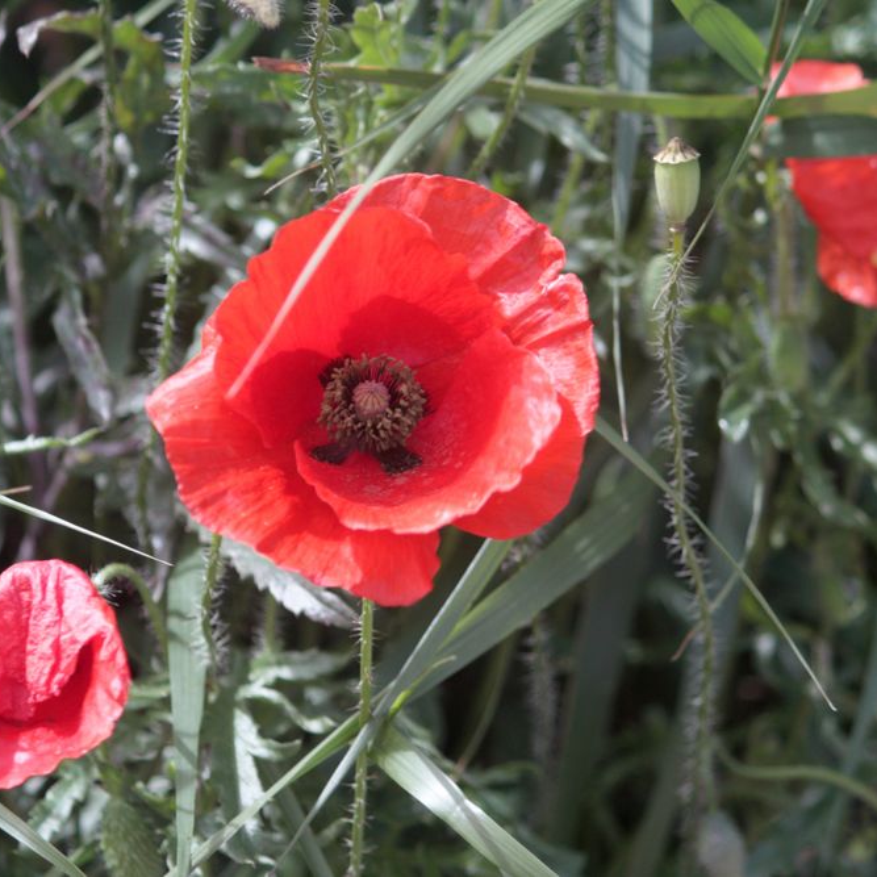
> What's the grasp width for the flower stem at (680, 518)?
0.2 cm wide.
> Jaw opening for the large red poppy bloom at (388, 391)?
Roughly 6.7 cm.
